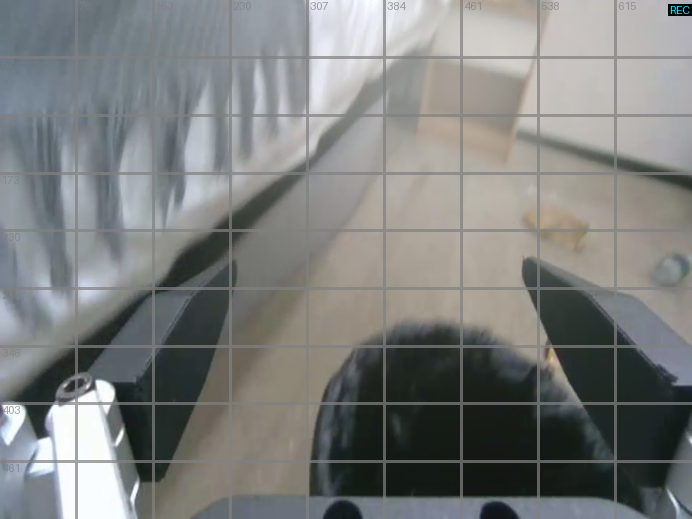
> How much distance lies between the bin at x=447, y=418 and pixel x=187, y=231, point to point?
329 mm.
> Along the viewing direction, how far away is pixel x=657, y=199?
1447 mm.
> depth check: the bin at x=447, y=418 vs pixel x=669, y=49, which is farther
Pixel x=669, y=49.
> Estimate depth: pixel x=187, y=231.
394 mm.
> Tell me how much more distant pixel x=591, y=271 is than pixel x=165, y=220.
676 mm.
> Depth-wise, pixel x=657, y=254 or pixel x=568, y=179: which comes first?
Pixel x=657, y=254.
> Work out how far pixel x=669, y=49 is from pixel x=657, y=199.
441 mm.
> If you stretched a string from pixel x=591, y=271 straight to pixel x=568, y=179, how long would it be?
573 mm.
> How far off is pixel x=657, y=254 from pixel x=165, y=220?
1427 mm.
